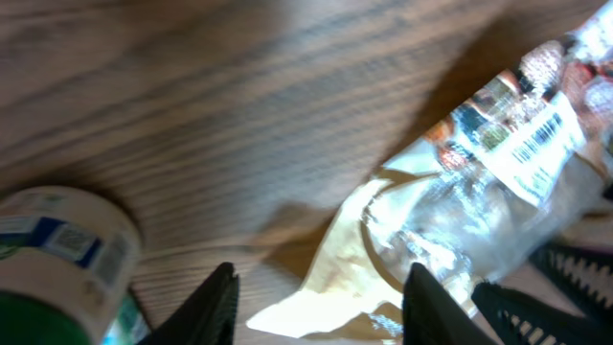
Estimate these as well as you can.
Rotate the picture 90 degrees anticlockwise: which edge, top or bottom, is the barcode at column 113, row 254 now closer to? Bottom.
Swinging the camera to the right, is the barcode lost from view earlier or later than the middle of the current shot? Earlier.
